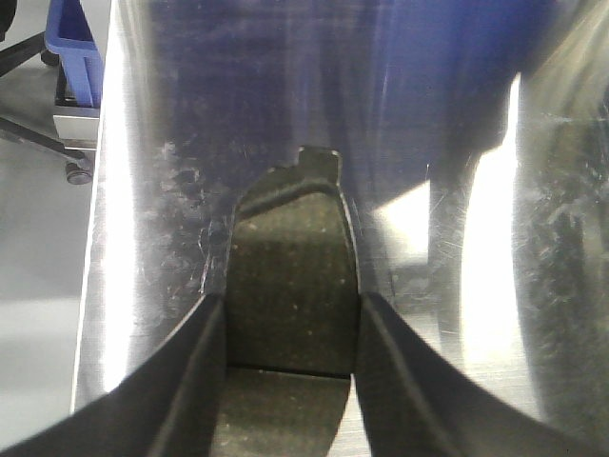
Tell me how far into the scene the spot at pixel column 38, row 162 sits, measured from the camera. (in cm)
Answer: 104.0
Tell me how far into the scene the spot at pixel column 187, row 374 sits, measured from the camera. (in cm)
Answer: 8.0
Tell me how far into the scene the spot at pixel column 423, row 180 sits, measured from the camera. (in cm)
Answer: 31.8
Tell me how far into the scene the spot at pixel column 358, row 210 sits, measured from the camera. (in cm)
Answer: 30.3
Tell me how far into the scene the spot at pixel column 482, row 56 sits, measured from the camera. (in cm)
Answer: 37.4
